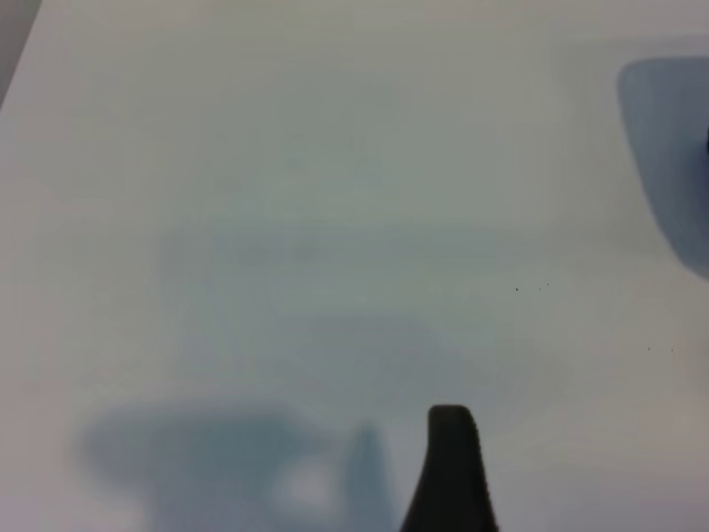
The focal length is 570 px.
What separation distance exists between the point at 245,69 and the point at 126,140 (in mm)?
93

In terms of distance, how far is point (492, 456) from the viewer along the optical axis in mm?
278

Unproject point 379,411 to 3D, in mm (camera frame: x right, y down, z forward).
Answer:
(9, 80, 287)

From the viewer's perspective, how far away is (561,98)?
0.393 m

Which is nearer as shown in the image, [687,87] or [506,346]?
[506,346]

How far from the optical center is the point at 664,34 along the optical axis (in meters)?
0.425

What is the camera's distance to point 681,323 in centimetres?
31.6

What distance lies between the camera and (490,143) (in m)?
0.372

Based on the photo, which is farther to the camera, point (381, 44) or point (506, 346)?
point (381, 44)

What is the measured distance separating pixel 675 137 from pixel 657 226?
74mm

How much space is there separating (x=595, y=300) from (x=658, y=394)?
0.056 metres

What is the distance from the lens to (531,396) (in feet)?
0.961

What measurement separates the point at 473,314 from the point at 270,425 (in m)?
0.122

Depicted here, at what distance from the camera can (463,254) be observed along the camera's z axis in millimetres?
333

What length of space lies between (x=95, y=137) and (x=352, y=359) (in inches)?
8.57

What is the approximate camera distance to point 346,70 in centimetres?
39.9

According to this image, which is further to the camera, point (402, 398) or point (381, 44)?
point (381, 44)

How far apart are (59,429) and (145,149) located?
171 mm

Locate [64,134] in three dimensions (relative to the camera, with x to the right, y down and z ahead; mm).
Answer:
(-188, -74, 365)

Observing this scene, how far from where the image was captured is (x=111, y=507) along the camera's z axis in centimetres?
26.3

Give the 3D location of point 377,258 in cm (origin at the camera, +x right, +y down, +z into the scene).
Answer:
(0.9, 0.4, 33.0)
